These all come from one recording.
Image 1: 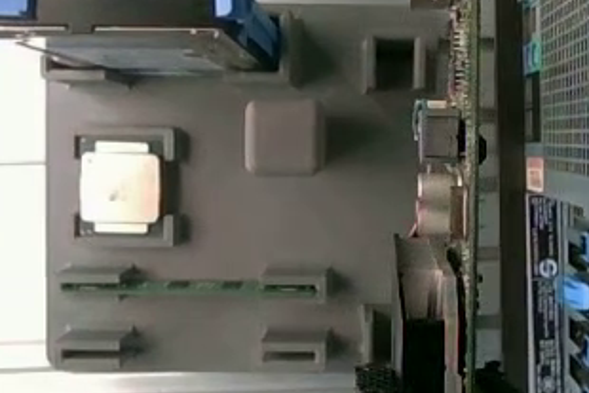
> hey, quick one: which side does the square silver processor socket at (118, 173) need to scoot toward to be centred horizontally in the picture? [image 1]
right
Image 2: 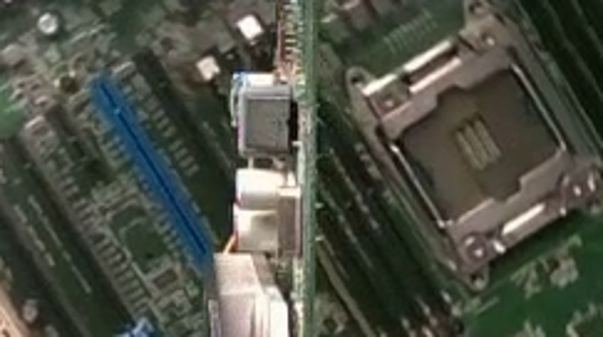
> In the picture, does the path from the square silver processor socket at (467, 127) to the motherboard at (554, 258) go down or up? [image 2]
down
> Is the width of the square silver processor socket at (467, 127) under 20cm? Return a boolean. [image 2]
true
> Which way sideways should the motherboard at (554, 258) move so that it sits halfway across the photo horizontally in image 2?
left
